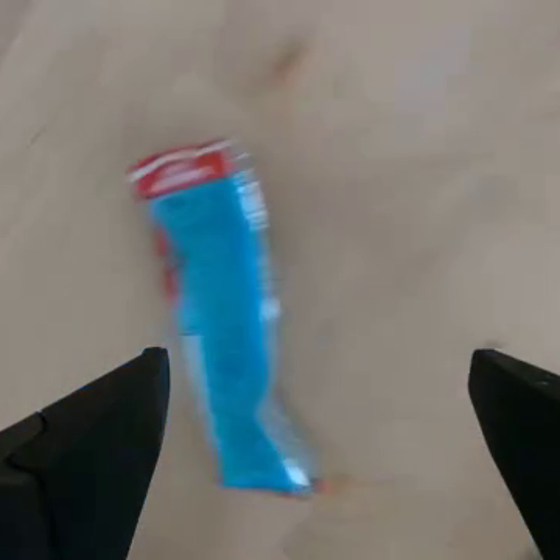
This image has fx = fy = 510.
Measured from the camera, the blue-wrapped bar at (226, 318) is 16.8 centimeters away.
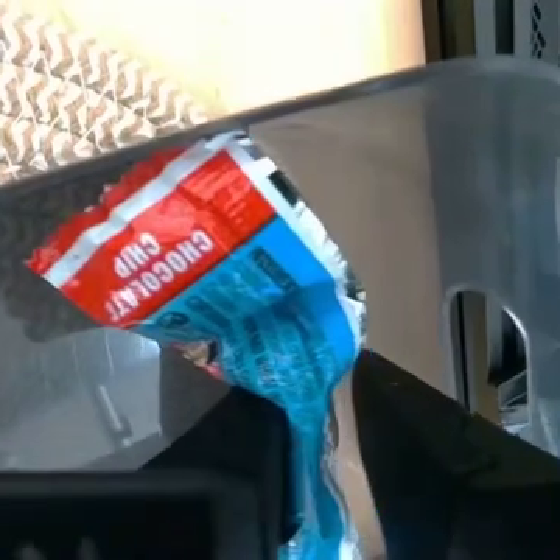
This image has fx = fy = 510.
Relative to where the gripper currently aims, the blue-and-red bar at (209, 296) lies 2.1 centimeters left and 2.5 centimeters up.
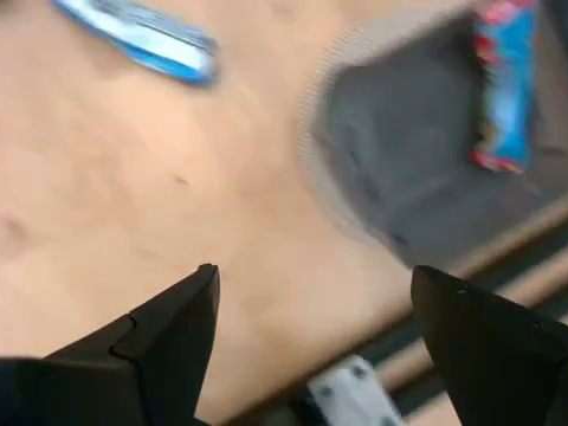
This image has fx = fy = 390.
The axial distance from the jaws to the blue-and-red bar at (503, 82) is 19.6 centimeters.
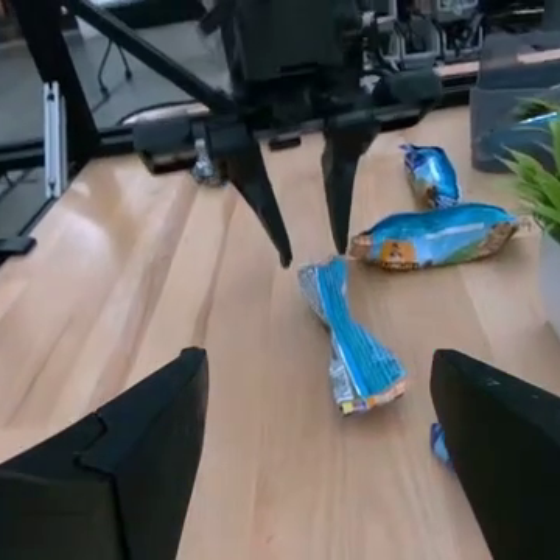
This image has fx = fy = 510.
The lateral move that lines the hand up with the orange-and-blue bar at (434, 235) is 11.1 centimeters right.
